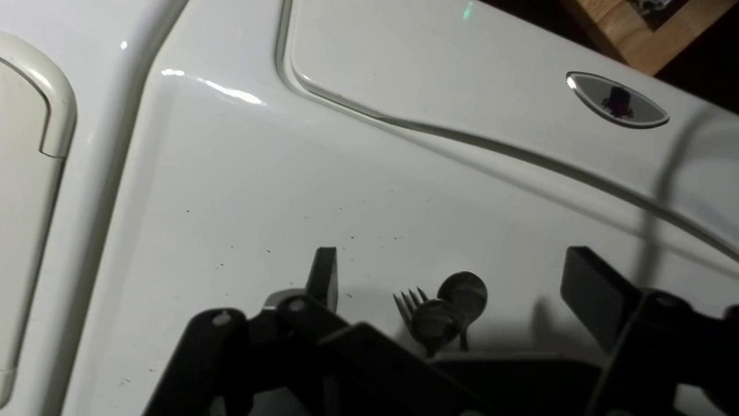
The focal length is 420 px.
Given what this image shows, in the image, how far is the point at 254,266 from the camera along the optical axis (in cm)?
34.6

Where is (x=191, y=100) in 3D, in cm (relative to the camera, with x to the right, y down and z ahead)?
(-13.6, -8.3, 31.9)

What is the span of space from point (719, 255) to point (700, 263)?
15mm

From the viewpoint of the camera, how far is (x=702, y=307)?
0.332 meters

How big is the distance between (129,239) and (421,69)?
10.88 inches

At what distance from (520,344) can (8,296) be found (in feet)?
1.397

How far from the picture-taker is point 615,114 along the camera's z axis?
357 mm

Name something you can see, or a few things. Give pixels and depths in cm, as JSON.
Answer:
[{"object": "fork", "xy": [407, 305], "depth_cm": 34.3}]

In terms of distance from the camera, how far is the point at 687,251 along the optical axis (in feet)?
1.062

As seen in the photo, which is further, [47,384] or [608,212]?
[47,384]

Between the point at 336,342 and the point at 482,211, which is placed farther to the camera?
the point at 482,211

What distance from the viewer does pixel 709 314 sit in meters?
0.334

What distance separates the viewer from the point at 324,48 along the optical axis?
0.332 m

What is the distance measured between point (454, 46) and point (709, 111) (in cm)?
23.1

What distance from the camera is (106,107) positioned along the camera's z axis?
31.7cm

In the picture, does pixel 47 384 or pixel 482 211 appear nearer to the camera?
pixel 482 211

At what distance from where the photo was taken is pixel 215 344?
0.319 feet

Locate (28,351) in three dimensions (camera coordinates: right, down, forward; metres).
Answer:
(-0.299, 0.122, 0.369)
